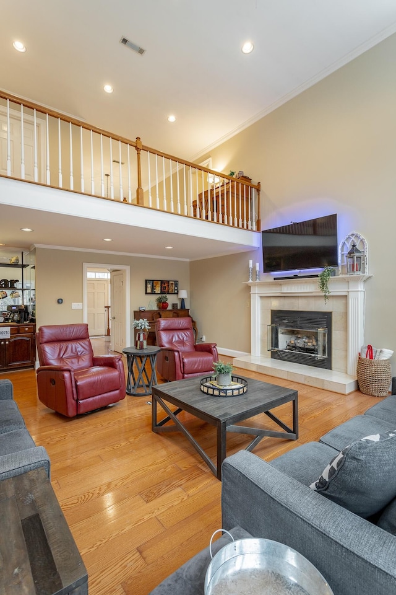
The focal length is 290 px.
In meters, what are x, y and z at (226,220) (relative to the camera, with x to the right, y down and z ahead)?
(0.52, -1.43, 5.36)

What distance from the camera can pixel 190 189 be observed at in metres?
5.02

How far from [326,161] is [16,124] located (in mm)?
5677

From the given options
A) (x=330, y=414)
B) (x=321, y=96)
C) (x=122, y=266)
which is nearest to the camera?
(x=330, y=414)

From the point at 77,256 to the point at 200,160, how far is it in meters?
4.02

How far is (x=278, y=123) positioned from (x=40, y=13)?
407cm

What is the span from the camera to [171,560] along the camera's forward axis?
1.49 metres

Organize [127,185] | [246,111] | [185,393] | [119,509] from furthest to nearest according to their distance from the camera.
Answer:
[127,185], [246,111], [185,393], [119,509]

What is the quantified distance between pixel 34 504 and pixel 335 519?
3.47ft

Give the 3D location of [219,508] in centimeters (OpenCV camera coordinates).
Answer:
(14, 137, 187)

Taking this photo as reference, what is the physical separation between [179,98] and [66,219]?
11.6ft

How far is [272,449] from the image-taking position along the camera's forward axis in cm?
255

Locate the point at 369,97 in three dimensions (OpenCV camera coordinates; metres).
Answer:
(2.56, -2.98, 4.31)

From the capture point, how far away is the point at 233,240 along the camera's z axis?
5.50 m

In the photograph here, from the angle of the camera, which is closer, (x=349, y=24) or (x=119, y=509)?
(x=119, y=509)

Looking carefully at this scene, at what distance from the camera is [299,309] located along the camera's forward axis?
5.22m

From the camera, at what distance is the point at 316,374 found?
15.0ft

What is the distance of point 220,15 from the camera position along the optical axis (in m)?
3.86

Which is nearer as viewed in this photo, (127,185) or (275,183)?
(275,183)

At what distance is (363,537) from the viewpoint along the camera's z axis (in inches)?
32.7

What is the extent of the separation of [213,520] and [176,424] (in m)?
0.97

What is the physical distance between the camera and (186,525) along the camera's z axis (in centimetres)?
173

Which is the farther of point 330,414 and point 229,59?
point 229,59
